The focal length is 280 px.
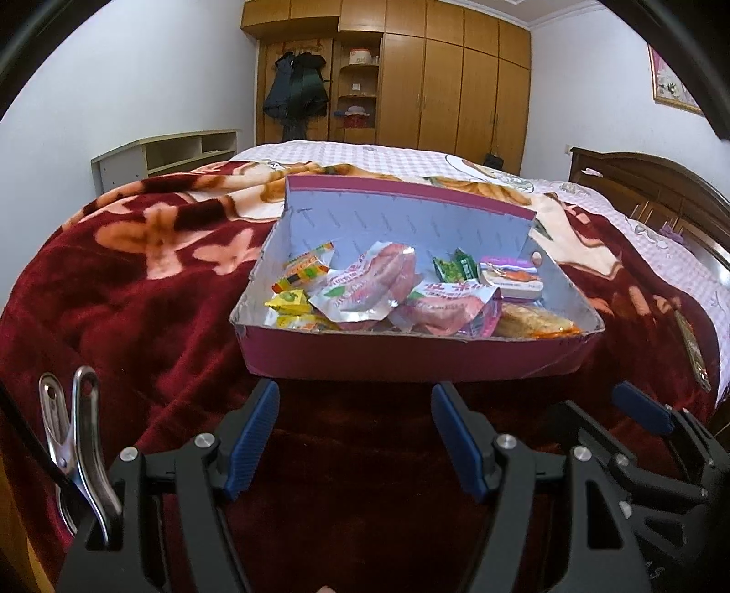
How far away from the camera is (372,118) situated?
242.4cm

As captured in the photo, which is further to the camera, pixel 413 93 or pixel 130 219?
pixel 413 93

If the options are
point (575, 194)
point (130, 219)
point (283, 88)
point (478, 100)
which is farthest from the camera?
point (283, 88)

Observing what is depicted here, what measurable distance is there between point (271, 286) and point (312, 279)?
0.035 metres

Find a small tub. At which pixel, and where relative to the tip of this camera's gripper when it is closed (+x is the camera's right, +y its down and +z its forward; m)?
[511, 278], offset (0.133, -0.062, 0.075)

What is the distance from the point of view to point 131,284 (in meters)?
0.219

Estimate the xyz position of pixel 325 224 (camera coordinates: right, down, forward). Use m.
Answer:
(-0.028, -0.089, 0.275)

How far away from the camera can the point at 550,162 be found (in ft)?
5.941

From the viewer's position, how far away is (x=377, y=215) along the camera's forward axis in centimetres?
26.9

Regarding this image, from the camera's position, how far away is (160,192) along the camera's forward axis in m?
0.320

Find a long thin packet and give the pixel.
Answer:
(691,347)

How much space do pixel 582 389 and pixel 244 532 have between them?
10.39 inches

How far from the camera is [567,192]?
1002mm

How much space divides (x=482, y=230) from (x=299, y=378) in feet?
0.801

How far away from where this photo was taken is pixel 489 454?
2.64 inches

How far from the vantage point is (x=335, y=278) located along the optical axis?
198 mm

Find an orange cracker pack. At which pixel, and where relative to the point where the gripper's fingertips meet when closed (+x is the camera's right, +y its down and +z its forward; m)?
(529,322), offset (0.122, -0.027, 0.033)

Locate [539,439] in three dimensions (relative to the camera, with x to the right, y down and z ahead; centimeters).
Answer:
(12.8, 8.8, 14.5)

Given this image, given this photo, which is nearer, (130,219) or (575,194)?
(130,219)

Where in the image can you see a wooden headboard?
(653, 183)

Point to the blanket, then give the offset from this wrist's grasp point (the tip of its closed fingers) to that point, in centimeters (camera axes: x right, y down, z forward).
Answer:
(137, 292), offset (-20.2, -5.3, 7.5)

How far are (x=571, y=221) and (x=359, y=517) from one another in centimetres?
79.1

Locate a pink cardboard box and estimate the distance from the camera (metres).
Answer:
[411,358], 0.157 metres
